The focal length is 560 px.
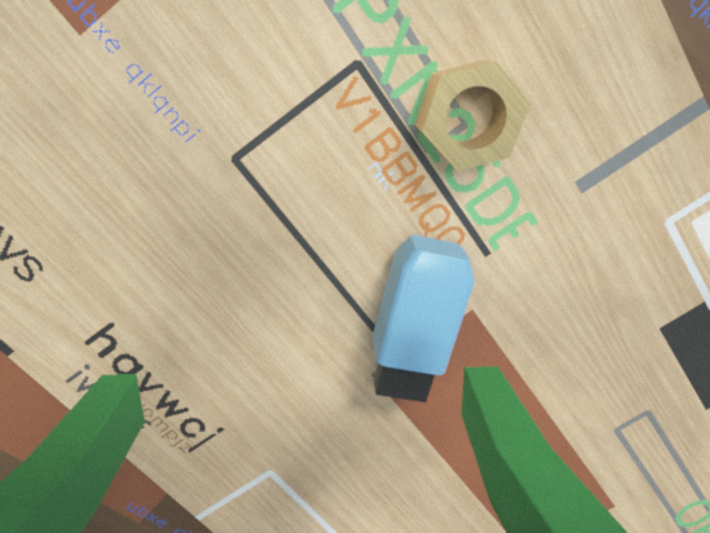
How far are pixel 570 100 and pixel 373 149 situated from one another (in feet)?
0.194

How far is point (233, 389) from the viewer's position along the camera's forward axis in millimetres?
193

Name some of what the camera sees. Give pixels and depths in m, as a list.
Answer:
- plug [419, 315]: 0.164 m
- nut [498, 126]: 0.155 m

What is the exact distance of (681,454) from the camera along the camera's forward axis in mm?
215

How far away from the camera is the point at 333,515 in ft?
0.715

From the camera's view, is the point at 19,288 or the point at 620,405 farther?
the point at 620,405

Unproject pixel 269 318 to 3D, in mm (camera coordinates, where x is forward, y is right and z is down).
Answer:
(183, -28, 17)

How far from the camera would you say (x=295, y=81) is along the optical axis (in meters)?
0.156

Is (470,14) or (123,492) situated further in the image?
(123,492)

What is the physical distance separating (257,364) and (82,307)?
59 mm

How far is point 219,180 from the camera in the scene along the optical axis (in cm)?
16.5

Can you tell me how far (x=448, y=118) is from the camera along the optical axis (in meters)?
0.162

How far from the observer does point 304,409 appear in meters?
0.198

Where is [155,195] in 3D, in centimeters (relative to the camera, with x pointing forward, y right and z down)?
(16.6, -6.0, -2.1)

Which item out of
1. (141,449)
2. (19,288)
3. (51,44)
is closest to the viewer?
(51,44)

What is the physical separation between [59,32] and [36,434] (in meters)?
0.137

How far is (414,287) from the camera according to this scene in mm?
160

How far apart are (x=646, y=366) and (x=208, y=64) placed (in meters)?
0.177
